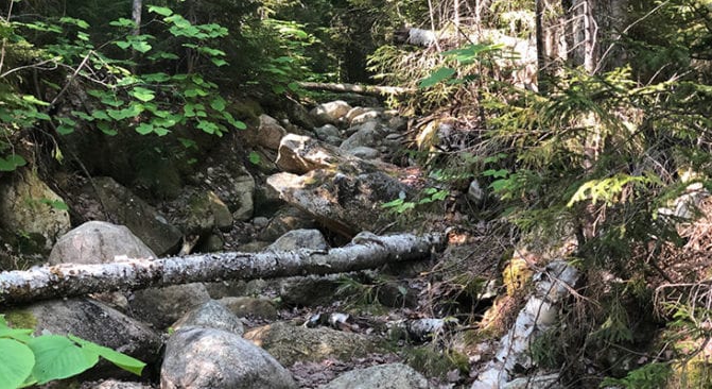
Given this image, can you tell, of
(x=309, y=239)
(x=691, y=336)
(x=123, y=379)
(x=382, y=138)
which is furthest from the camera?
(x=382, y=138)

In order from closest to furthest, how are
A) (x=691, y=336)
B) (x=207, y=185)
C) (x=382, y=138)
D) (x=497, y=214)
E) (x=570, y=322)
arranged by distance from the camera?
(x=691, y=336) < (x=570, y=322) < (x=497, y=214) < (x=207, y=185) < (x=382, y=138)

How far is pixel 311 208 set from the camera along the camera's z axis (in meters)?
7.89

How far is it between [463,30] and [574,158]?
388 centimetres

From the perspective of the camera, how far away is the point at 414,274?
717 cm

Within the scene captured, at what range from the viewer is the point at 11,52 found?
19.8 feet

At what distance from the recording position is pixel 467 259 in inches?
210

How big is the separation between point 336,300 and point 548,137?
12.1ft

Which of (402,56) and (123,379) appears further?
(402,56)

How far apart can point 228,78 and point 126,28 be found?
193 cm

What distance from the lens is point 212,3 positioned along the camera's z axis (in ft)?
28.9

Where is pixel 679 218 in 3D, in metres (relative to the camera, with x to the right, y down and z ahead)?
(1.68, 0.12, 2.72)

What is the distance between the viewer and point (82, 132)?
306 inches

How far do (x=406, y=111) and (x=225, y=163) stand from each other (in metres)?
3.57

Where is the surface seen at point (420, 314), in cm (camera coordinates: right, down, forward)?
(71, 130, 570)

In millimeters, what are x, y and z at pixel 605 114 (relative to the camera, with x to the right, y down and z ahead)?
(1187, -381, 2488)

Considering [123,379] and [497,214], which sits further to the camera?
[497,214]

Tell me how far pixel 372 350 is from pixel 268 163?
6.22 m

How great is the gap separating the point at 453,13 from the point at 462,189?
2770mm

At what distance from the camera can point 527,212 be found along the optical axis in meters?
3.28

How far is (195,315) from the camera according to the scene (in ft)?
17.3

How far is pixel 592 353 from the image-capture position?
11.9ft

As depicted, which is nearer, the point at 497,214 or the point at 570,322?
the point at 570,322
